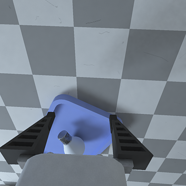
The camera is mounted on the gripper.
How far from the camera would you say the tray at column 79, row 125 is?
Answer:
The camera is 21.3 centimetres from the tray at column 79, row 125.
Could you estimate how far the spot at pixel column 79, row 125 is from the camera?
Answer:
I'd say 21.2 centimetres.
Is the camera closer to the spot at pixel column 157, row 20 than to the spot at pixel column 169, row 120?
Answer:
yes
The spot at pixel column 115, row 104 and the spot at pixel column 44, row 152: how much farther off is the second one?
Answer:
7.8 centimetres behind.
Which of the bulb at column 71, row 143 and the spot at pixel column 56, row 139 is at the front, depth-wise?
Answer:
The bulb at column 71, row 143, I think.
Taking 30 centimetres as the threshold, is the spot at pixel column 91, row 34 beyond it from the camera?
Answer:
no
